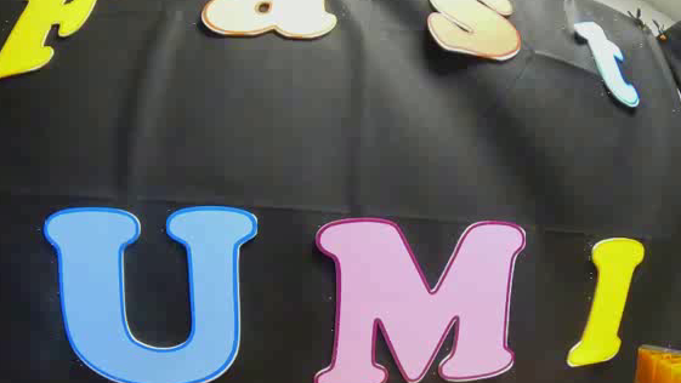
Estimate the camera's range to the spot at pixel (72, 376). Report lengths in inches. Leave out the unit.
17.7

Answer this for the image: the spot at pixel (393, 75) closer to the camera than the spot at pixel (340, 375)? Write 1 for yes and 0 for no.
0

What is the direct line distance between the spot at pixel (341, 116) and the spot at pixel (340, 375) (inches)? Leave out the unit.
17.9

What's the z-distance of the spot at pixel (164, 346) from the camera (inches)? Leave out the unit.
19.0

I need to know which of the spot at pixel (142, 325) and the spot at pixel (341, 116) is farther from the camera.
spot at pixel (341, 116)

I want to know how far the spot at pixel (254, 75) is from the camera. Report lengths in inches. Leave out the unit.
23.7

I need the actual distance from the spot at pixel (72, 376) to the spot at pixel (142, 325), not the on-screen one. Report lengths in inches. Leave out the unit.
7.3

